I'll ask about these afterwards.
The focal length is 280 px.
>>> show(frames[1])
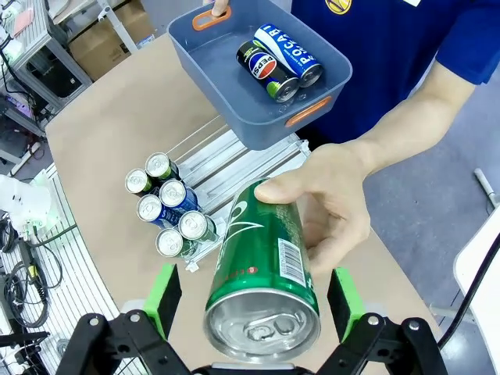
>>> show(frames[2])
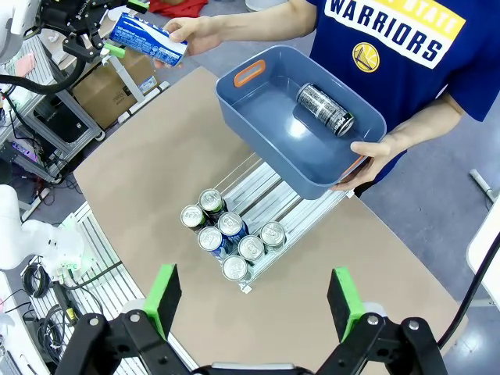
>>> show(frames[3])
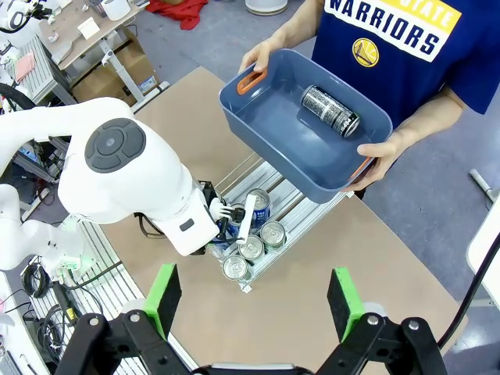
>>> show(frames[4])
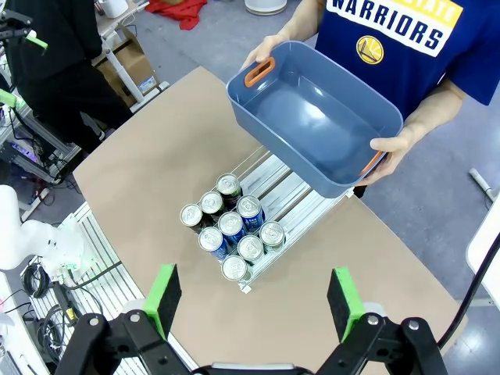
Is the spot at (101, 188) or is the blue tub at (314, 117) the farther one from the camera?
the spot at (101, 188)
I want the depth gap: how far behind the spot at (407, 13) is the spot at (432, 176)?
1167 mm
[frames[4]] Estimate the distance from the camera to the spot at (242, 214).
586 mm
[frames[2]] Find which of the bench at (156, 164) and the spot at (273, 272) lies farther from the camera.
the bench at (156, 164)
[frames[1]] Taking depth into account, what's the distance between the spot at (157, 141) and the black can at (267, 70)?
394 mm
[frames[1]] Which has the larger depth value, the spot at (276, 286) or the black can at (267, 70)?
the black can at (267, 70)
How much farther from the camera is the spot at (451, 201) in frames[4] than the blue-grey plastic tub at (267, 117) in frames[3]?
888 mm
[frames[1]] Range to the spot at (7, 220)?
807 mm
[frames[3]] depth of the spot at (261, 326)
633 mm
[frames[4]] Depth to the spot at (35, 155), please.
1739 mm
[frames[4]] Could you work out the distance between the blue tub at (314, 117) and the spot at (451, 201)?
1489 mm
